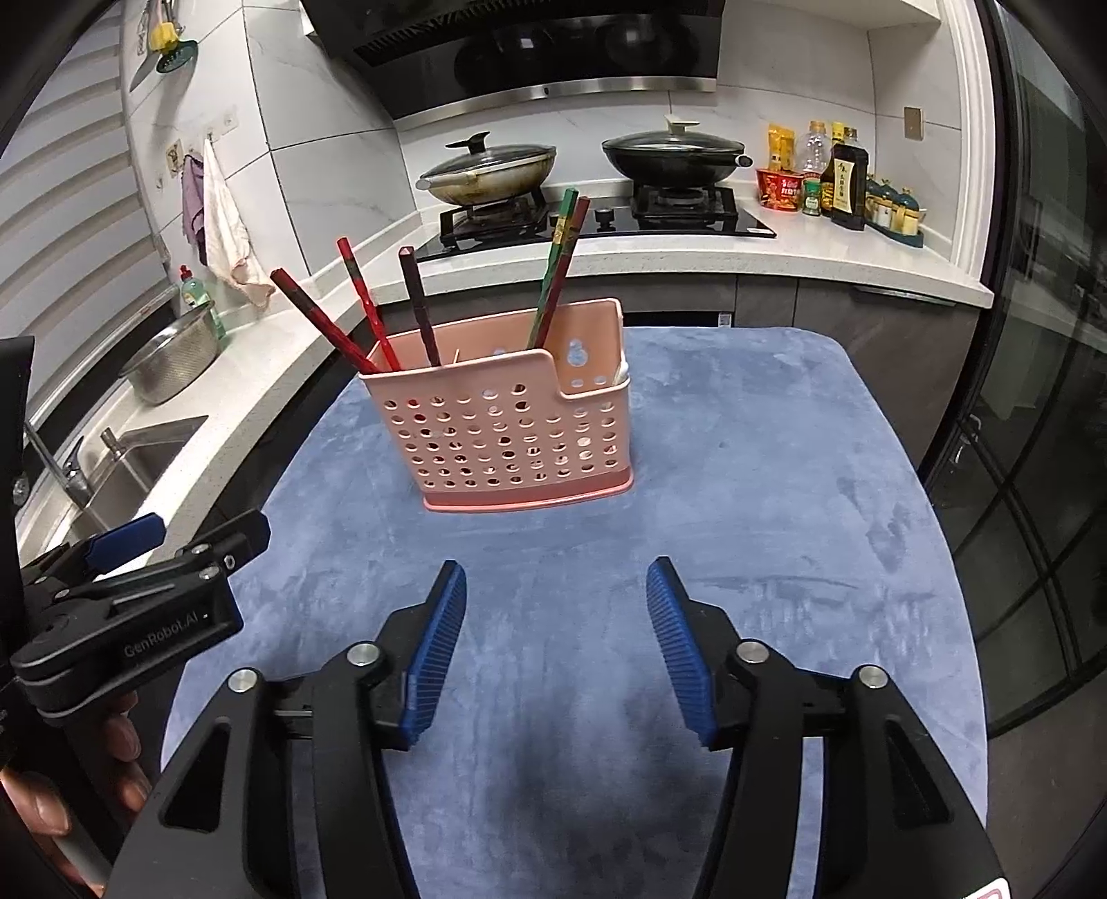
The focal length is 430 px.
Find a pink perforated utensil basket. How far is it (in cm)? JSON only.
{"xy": [505, 429], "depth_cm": 30.3}
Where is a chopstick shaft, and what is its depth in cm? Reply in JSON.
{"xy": [421, 317], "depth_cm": 22.1}
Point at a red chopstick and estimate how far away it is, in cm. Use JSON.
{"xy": [282, 279], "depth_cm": 21.2}
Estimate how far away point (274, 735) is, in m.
0.06
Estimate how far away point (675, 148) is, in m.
0.65
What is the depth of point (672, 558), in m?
0.31
